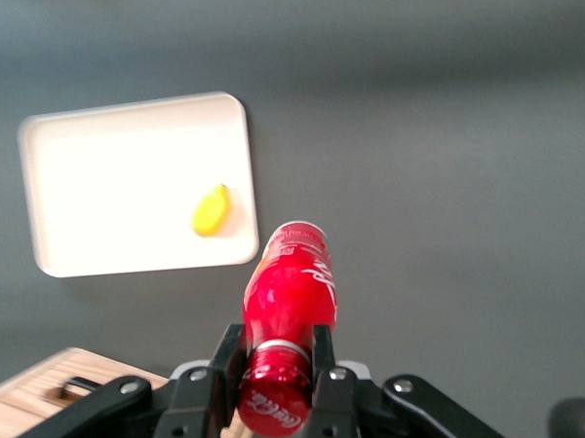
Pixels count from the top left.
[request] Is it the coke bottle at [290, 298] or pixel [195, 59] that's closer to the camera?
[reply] the coke bottle at [290, 298]
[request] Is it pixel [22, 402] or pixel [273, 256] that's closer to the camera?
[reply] pixel [273, 256]
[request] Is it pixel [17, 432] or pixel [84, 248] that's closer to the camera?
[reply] pixel [17, 432]
